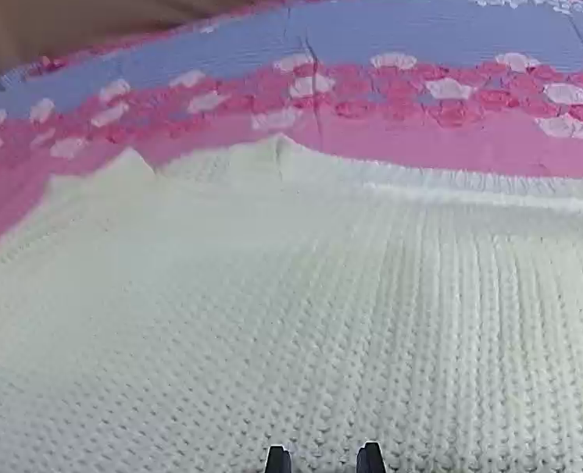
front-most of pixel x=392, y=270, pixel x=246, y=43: pixel x=392, y=270
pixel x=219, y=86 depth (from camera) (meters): 0.41
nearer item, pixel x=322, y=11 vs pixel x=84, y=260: pixel x=84, y=260
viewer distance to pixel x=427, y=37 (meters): 0.40
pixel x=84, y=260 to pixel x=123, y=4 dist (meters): 0.61
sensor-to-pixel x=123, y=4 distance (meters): 0.66
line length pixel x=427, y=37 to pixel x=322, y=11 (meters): 0.12
